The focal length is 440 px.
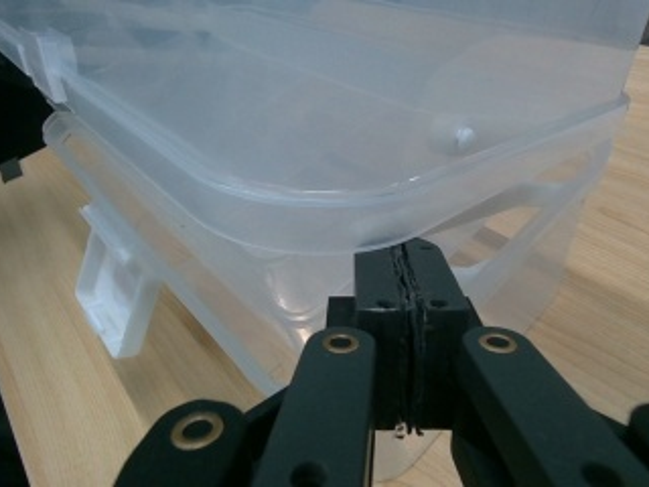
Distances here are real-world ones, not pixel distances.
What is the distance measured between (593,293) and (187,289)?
0.221 meters

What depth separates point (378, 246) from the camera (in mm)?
109

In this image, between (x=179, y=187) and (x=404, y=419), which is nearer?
(x=404, y=419)

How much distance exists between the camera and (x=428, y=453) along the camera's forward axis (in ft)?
0.674

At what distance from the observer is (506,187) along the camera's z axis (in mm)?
135

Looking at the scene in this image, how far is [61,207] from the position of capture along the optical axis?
1.428ft

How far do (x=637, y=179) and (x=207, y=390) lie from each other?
1.045 ft

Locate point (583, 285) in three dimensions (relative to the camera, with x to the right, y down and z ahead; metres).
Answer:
(0.152, 0.025, 0.248)

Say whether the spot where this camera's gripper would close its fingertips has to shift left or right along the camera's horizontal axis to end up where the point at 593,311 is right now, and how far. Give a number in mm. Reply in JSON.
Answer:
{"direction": "right", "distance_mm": 133}

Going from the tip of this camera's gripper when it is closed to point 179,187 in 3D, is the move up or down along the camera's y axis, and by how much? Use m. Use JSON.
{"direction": "up", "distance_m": 0.023}

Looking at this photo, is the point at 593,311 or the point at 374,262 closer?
the point at 374,262

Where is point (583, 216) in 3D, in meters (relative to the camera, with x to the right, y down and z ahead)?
(0.174, -0.018, 0.283)

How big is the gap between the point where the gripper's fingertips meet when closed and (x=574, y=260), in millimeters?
203

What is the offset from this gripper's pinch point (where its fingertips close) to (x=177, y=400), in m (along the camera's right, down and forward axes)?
(-0.101, 0.084, 0.147)

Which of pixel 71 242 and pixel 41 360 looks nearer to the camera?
pixel 41 360

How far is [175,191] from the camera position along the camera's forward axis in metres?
0.139

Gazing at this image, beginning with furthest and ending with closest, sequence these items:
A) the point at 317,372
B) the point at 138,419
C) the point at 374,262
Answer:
the point at 138,419 → the point at 374,262 → the point at 317,372

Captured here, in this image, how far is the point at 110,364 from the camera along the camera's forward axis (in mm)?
288

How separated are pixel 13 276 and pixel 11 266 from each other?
1.5cm

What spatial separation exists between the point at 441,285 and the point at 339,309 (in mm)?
21

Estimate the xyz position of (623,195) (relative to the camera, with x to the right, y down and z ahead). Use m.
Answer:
(0.206, -0.033, 0.288)

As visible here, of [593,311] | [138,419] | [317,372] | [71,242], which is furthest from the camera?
[71,242]

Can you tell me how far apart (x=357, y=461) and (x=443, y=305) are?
1.55 inches

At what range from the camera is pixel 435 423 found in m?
0.081

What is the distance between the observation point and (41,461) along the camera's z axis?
25.1cm

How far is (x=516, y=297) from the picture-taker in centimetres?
20.0

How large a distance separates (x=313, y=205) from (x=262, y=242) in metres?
0.016
